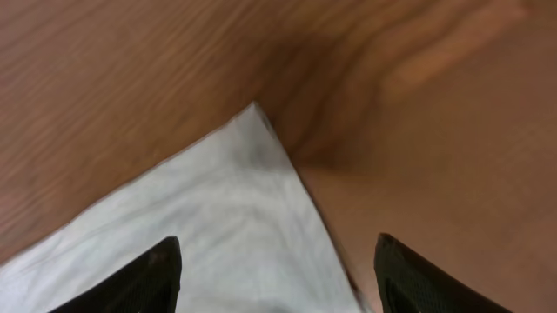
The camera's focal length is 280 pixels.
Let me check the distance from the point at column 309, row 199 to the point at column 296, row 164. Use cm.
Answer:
2.4 centimeters
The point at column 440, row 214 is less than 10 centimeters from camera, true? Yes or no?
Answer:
no
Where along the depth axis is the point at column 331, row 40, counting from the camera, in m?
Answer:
0.187 meters
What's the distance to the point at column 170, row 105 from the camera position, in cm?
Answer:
20.3 centimeters
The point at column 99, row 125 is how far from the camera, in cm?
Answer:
21.2 centimeters
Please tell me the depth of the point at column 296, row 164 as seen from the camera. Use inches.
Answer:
7.2 inches
